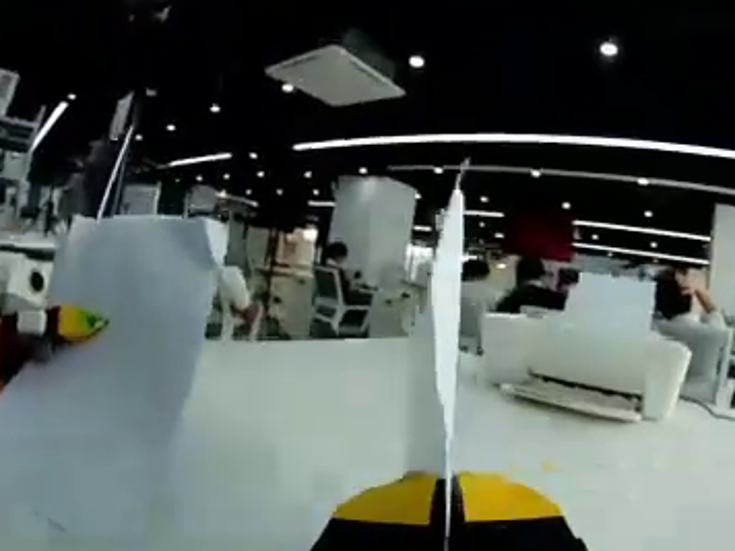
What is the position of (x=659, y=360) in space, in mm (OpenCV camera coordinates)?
(509, 153, 632)

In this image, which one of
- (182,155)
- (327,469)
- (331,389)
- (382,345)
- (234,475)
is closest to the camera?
(234,475)

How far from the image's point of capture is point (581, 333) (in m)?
0.740

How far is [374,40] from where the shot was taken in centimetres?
325.7

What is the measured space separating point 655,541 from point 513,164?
17.373ft

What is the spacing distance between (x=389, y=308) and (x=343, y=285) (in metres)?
0.464

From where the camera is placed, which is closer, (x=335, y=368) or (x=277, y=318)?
(x=335, y=368)

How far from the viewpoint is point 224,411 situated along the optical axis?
0.488 m

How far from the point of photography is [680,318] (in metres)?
1.674

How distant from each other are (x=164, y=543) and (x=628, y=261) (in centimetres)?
636.4

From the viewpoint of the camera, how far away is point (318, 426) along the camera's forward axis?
1.640 feet

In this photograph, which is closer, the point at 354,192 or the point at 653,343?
the point at 653,343

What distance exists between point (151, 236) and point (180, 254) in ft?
0.128

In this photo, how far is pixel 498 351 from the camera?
0.845 metres

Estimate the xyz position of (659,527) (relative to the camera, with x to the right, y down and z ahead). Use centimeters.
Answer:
(25.5, 23.5, 28.1)

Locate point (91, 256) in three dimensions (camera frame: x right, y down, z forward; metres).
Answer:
(-0.272, -0.018, 0.363)

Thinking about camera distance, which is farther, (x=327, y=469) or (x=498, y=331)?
(x=498, y=331)

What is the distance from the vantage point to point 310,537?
0.270 metres

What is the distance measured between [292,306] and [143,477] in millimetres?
4402

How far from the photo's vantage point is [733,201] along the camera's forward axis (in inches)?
153.80

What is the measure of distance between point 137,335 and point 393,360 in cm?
68.6

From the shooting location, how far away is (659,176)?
4.121 metres

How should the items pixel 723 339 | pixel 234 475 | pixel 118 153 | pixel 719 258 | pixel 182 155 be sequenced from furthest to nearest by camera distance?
pixel 182 155 → pixel 719 258 → pixel 723 339 → pixel 118 153 → pixel 234 475
